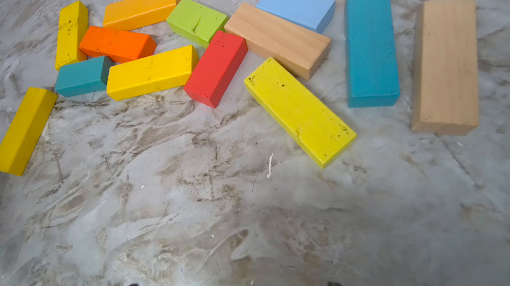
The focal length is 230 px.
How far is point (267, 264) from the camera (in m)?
0.157
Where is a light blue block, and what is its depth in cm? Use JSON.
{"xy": [303, 7], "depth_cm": 19.2}
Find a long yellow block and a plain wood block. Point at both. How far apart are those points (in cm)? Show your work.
Long yellow block: pixel (308, 120), depth ≈ 16.4 cm
Plain wood block: pixel (445, 106), depth ≈ 14.3 cm
Offset across the image ≈ 7.7 cm
Depth offset = 16.4 − 14.3 = 2.1 cm
Distance = √(offset across the image² + depth offset²) = √(7.7² + 2.1²) = 8.0 cm
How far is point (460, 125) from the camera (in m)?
0.139
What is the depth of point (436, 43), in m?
0.154
